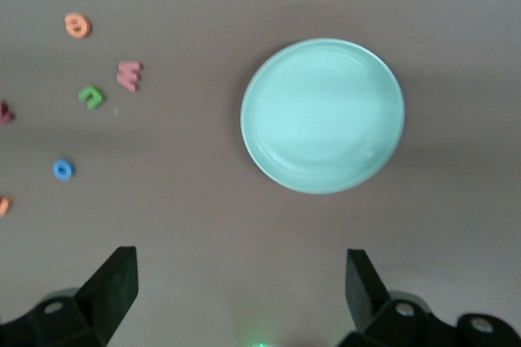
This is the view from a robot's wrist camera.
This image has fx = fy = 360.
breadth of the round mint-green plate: 19.9 cm.
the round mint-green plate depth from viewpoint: 44.9 cm.
